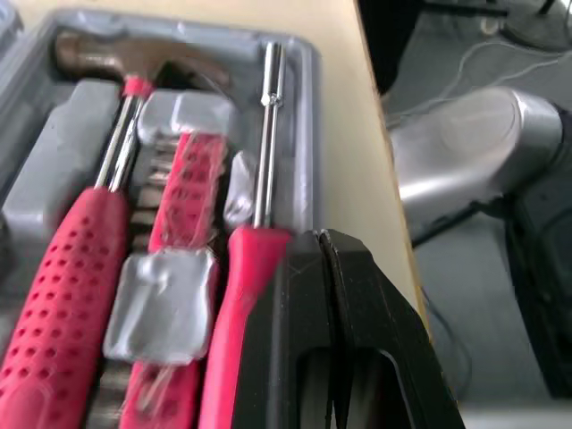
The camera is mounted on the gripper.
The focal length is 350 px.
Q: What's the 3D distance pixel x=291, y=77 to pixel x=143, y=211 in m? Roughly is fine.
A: The distance of pixel x=291, y=77 from pixel x=143, y=211 is about 0.08 metres.
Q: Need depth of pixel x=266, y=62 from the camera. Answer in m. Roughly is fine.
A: The scene depth at pixel x=266, y=62 is 0.15 metres.
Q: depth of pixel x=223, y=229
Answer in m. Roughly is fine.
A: Pixel x=223, y=229 appears at a camera distance of 0.12 metres.
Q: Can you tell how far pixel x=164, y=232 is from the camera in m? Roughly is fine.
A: From where the picture was taken, pixel x=164, y=232 is about 0.11 metres away.
